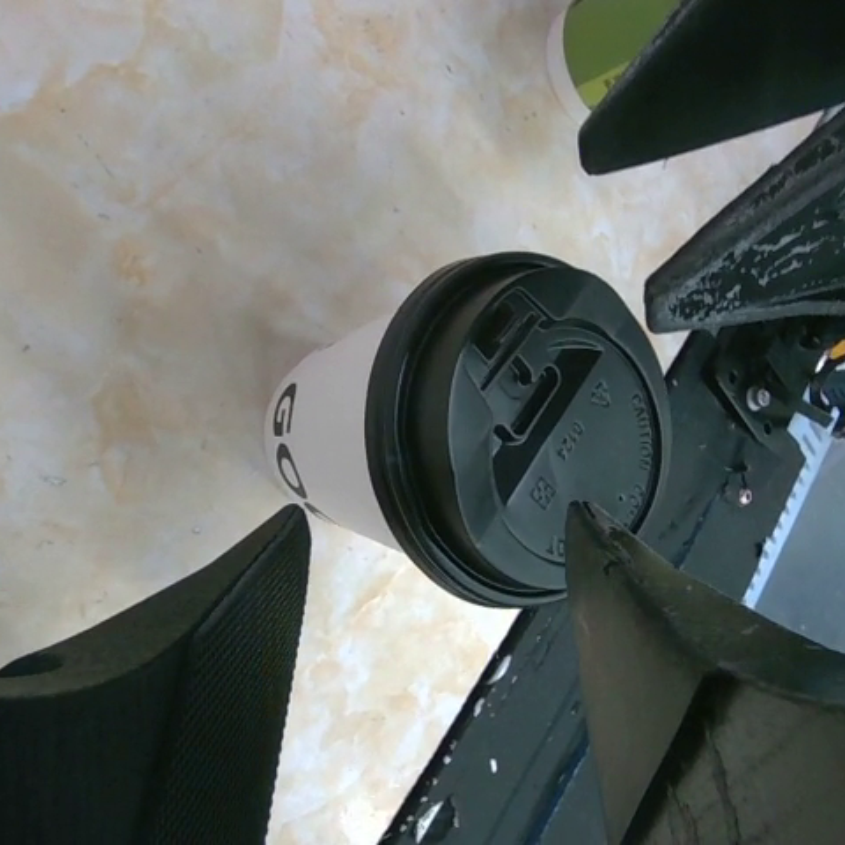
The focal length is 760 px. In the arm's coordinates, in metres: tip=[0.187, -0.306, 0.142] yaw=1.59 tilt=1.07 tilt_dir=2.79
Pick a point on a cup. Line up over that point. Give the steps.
Cup: at (472, 414)
Spot straight below the gripper: (371, 517)
Error right in the picture ≈ 0.016 m
Error up in the picture ≈ 0.023 m
Picture right, in the arm's axes = (cos(yaw), sin(yaw)) = (cos(1.59), sin(1.59)) = (-0.019, 1.000)
Picture up, in the arm's axes = (-sin(yaw), cos(yaw)) = (-1.000, -0.019)
Move = error right × picture right + error up × picture up = 0.016 × (-0.019, 1.000) + 0.023 × (-1.000, -0.019) = (-0.023, 0.016) m
Target = tip + move = (0.187, -0.306) + (-0.023, 0.016) = (0.164, -0.290) m
Distance to move = √((-0.023)² + 0.016²) = 0.028 m
Already lined up (within 0.02 m)? 0.028 ≥ 0.02, so no
